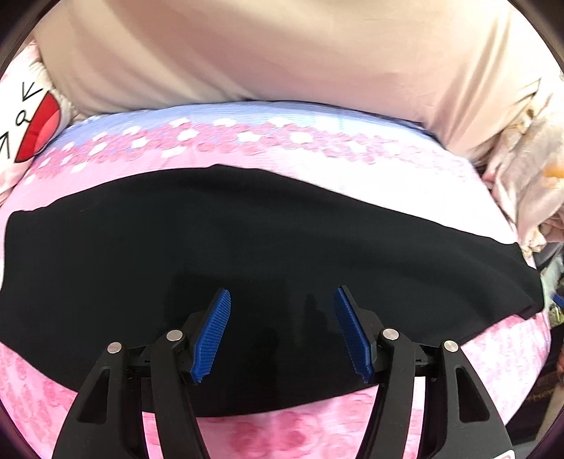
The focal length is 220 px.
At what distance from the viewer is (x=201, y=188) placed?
19.8cm

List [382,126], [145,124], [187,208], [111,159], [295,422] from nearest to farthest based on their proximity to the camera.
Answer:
[295,422] → [187,208] → [111,159] → [145,124] → [382,126]

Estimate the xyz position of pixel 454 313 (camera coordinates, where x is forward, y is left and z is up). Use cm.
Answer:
(17.1, -18.6, -8.3)

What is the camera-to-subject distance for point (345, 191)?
267 millimetres

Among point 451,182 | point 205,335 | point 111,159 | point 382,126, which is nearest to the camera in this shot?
point 205,335

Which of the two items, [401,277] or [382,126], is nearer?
[401,277]

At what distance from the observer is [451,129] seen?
0.393m

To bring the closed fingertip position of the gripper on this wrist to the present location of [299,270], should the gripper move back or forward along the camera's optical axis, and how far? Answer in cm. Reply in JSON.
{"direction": "forward", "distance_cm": 4.6}

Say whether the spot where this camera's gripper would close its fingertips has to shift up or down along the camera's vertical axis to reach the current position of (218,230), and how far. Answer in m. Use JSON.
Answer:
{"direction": "up", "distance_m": 0.040}

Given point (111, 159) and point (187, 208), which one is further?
point (111, 159)

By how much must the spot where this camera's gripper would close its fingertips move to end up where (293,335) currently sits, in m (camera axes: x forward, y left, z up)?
(0.015, -0.008, -0.036)

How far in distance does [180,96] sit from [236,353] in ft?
1.520

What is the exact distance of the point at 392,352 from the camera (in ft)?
0.209

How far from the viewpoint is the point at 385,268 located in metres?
0.192

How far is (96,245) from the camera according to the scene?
148 millimetres

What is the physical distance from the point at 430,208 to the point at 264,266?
0.274m

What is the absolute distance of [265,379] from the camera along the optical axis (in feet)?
0.407

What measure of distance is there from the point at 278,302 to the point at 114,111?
55.5 cm

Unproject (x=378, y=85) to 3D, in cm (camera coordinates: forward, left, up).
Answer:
(32.0, -18.4, 29.3)

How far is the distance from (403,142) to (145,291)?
1.711ft

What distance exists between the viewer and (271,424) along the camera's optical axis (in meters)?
0.108

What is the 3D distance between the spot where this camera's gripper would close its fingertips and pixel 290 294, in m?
0.035

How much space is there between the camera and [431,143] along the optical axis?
448 millimetres

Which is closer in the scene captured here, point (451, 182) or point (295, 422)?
point (295, 422)

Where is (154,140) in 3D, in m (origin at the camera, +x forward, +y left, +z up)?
(0.290, 0.211, 0.158)

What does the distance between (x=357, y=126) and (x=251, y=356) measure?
45.1cm

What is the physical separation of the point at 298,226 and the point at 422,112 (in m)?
0.473
